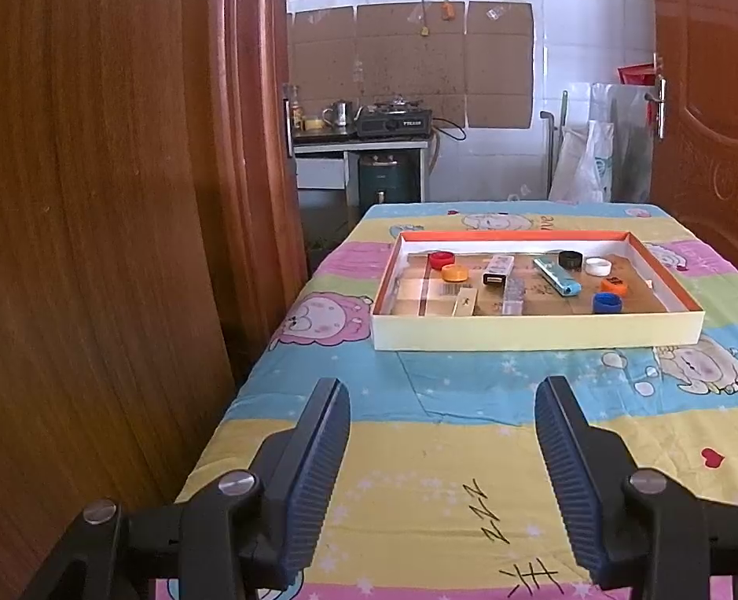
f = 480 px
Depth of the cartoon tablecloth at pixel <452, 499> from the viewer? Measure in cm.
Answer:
25.8cm
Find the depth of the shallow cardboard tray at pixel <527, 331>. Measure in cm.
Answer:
38.5cm
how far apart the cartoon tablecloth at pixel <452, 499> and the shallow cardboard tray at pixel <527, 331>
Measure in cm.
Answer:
17.7cm
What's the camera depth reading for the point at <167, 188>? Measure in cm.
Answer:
31.3cm
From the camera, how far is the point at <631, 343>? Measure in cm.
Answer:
37.5cm
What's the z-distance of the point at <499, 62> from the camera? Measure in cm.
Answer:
213.5cm
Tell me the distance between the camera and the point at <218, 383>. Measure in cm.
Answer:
39.1cm
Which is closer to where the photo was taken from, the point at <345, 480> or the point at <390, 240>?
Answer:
the point at <345, 480>
